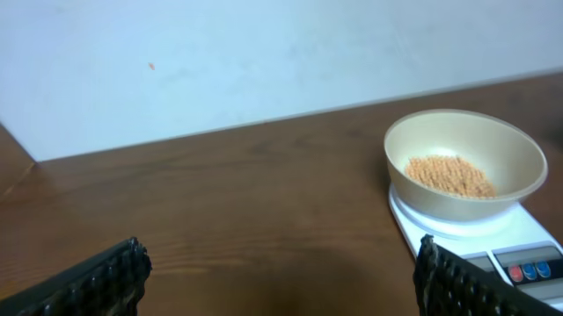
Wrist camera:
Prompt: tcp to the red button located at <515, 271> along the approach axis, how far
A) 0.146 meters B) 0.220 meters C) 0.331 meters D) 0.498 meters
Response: A

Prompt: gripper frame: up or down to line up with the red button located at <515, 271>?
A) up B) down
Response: B

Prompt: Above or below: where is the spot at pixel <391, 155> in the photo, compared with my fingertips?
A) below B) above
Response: B

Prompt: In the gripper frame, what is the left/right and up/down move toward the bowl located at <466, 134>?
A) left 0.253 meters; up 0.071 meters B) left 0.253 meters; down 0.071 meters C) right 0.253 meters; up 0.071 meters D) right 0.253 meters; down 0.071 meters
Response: D

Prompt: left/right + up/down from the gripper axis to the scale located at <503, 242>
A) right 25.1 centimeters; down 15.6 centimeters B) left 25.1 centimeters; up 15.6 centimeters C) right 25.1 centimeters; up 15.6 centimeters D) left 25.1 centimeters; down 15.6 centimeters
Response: A

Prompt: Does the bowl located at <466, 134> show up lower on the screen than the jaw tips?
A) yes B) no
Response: B

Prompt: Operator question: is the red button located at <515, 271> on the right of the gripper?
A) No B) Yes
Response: B

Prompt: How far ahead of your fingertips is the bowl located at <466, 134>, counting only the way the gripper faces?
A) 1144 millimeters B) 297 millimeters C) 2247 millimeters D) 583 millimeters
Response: B

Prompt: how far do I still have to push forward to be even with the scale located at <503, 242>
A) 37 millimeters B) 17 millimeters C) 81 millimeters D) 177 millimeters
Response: D

